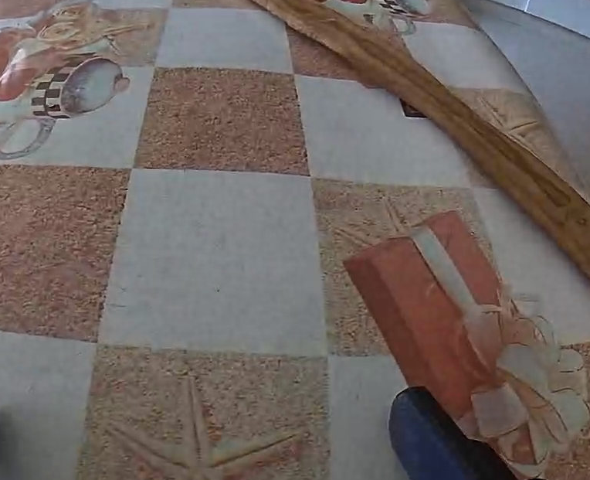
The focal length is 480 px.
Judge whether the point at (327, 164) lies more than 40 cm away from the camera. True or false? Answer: false
